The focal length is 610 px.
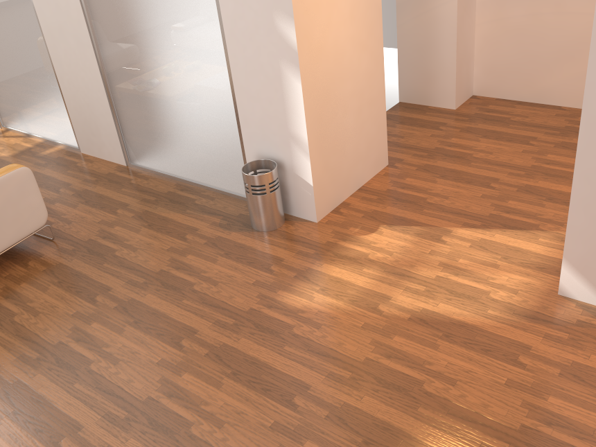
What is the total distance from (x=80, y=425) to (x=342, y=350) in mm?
1364

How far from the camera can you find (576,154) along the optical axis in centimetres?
300

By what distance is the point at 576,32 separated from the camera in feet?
17.1

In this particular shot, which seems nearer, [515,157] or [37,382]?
[37,382]

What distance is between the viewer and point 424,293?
3582 mm

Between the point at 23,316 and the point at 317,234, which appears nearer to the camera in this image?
the point at 23,316

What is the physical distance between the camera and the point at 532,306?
338cm

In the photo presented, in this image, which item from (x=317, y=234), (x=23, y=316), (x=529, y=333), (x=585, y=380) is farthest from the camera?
(x=317, y=234)

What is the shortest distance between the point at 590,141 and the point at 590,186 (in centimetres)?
24

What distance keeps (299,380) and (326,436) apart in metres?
0.38

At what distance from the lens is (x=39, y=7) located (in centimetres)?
521

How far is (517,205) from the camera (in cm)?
427

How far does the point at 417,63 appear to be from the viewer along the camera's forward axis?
229 inches

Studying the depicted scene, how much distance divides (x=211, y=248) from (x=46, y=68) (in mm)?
2755

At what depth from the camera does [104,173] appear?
550 cm

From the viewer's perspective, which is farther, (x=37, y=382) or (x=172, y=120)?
(x=172, y=120)

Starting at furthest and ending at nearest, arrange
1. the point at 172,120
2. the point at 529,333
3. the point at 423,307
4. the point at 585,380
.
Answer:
the point at 172,120 → the point at 423,307 → the point at 529,333 → the point at 585,380

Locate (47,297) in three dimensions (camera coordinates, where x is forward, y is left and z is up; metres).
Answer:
(3.96, 1.62, -0.48)

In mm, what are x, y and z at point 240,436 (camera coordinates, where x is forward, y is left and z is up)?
(2856, 268, -985)

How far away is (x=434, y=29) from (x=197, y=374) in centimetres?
388

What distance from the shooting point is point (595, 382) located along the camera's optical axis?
2897mm

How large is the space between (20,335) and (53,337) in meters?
0.22

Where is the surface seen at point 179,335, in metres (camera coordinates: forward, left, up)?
(3.51, 0.68, -0.64)
